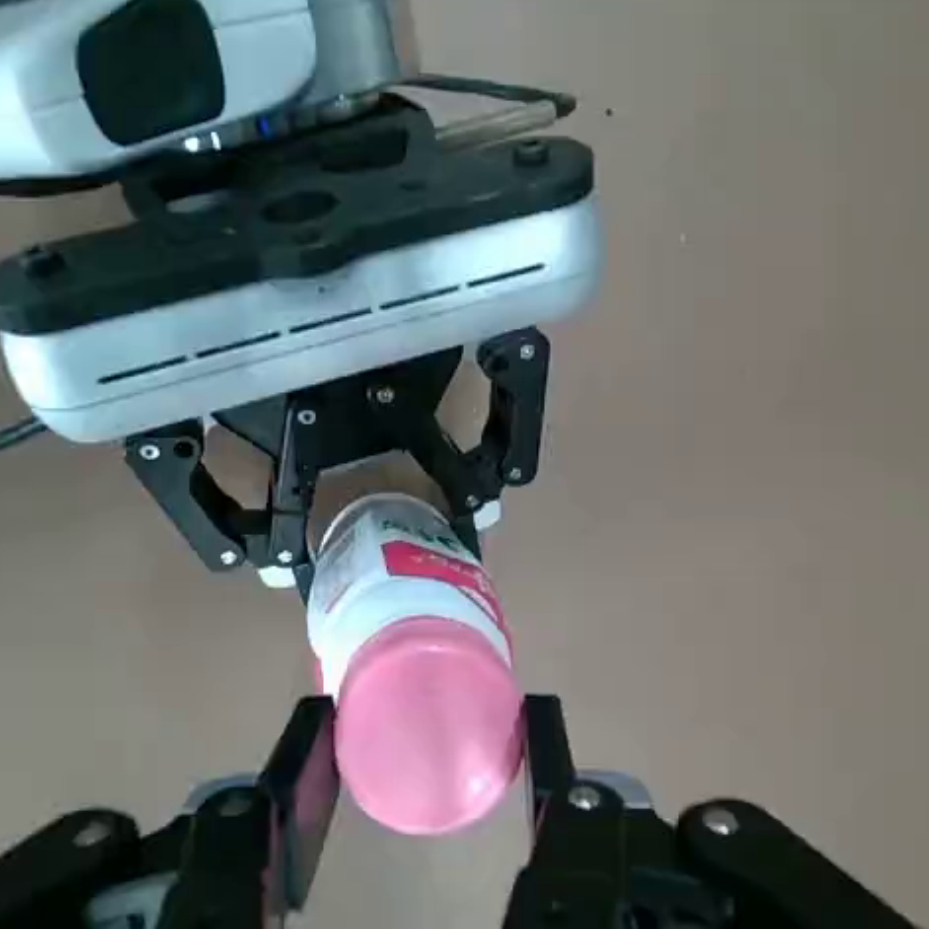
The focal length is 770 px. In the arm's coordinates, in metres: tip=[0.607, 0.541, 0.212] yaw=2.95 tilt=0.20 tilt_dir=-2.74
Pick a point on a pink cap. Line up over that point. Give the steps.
Pink cap: pixel (419, 720)
Spot straight below the gripper: (434, 726)
Gap right in the image ≈ -0.004 m
Gap up in the image ≈ 0.004 m
Image right, in the arm's axes = (cos(yaw), sin(yaw)) = (cos(2.95), sin(2.95)) = (-0.982, 0.190)
Image up, in the arm's axes = (-sin(yaw), cos(yaw)) = (-0.190, -0.982)
Move = gap right · image right + gap up · image up = -0.004 · (-0.982, 0.190) + 0.004 · (-0.190, -0.982) = (0.003, -0.005) m
Goal = tip + move = (0.607, 0.541) + (0.003, -0.005) = (0.610, 0.536) m
Distance to move = √(0.003² + (-0.005)²) = 0.006 m
Lined up before the move (within 0.02 m)? 0.006 < 0.02, so yes
